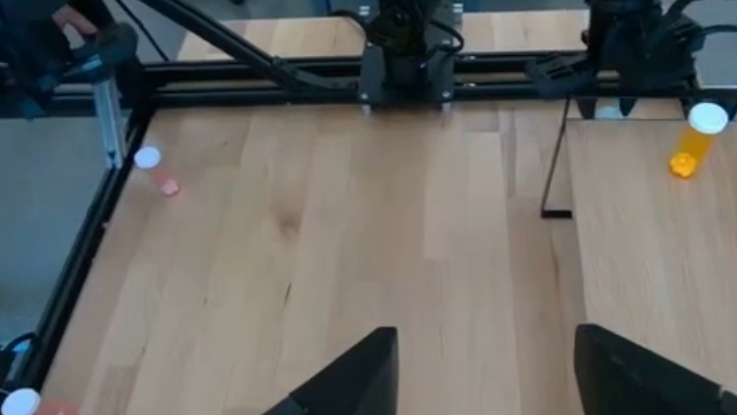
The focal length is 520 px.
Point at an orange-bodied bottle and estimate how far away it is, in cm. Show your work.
Pixel: (147, 158)
Endpoints: (140, 149), (177, 192)
Apparent size = sqrt((177 - 140)^2 + (192 - 149)^2) = 57 px
True size ≈ 6.8 cm
Depth = focal length * true size / apparent size = 520 * 6.8 / 57 = 62.0 cm
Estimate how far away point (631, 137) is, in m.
0.452
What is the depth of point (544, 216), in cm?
59.3
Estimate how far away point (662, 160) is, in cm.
43.7
